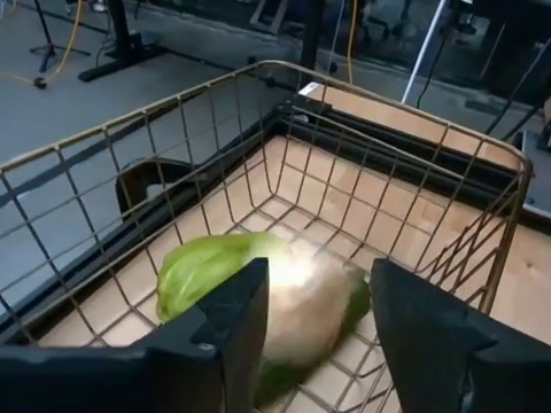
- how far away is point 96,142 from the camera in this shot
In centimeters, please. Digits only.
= 192
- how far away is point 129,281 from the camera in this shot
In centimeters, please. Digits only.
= 29
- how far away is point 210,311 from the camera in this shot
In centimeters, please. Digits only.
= 7
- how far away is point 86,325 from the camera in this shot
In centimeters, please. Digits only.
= 25
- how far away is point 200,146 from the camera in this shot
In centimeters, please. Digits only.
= 184
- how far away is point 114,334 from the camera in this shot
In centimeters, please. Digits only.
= 26
